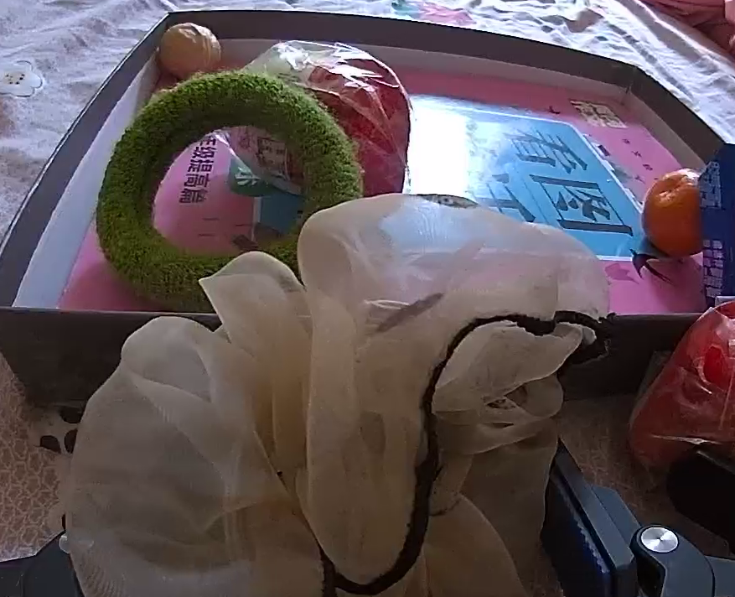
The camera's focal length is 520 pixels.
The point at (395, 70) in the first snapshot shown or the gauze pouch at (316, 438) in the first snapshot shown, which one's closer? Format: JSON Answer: {"value": "gauze pouch at (316, 438) in the first snapshot shown"}
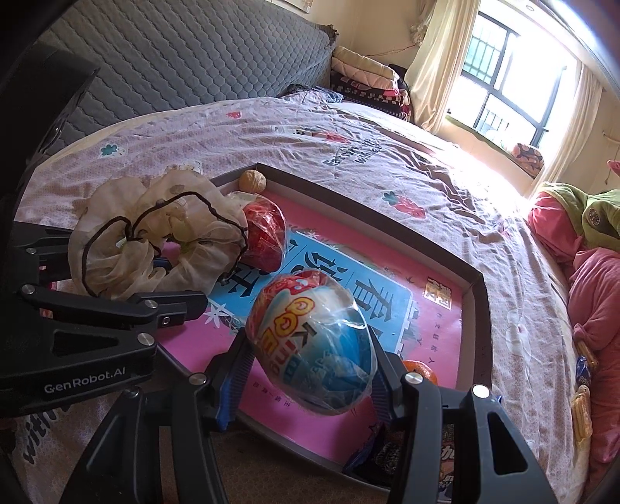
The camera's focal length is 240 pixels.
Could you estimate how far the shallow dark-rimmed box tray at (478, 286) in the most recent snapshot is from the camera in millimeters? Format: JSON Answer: {"value_mm": 205}
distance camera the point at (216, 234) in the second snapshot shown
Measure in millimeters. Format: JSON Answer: {"value_mm": 131}
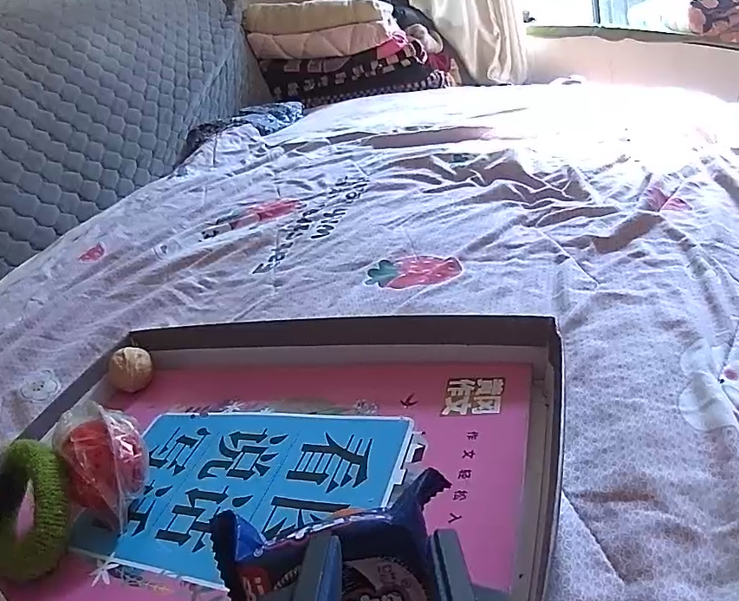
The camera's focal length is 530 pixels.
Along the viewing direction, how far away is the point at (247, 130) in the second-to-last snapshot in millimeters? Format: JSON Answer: {"value_mm": 412}
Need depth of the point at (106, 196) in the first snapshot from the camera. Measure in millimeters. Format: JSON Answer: {"value_mm": 134}
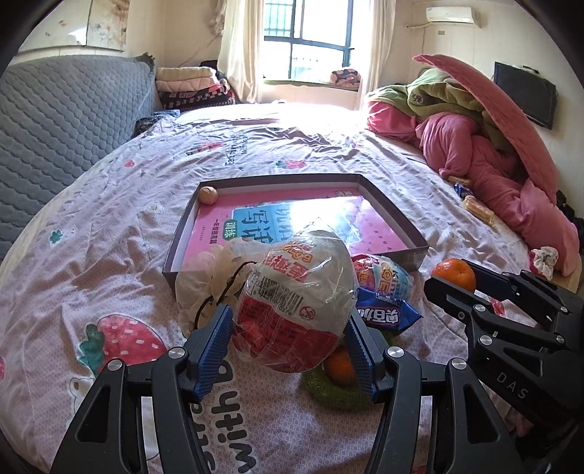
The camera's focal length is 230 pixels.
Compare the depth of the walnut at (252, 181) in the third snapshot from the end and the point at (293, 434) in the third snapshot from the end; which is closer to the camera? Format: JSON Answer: {"value": "point at (293, 434) in the third snapshot from the end"}
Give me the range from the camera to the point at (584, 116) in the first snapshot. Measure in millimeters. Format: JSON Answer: {"value_mm": 277}
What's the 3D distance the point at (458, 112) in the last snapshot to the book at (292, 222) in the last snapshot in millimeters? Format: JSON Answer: {"value_mm": 810}
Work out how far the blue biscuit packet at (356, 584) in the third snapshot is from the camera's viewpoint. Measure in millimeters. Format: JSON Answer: {"value_mm": 127}
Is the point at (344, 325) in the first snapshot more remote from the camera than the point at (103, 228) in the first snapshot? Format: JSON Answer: {"value": false}
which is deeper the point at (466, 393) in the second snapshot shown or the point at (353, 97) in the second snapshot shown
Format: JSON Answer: {"value": "point at (353, 97) in the second snapshot shown"}
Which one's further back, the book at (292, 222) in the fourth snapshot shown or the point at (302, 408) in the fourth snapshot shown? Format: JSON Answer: {"value": "book at (292, 222) in the fourth snapshot shown"}
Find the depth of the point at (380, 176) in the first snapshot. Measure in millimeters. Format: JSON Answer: {"value_mm": 160}
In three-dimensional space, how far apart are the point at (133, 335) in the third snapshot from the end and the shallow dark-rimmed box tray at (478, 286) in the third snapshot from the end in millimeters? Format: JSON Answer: {"value_mm": 281}
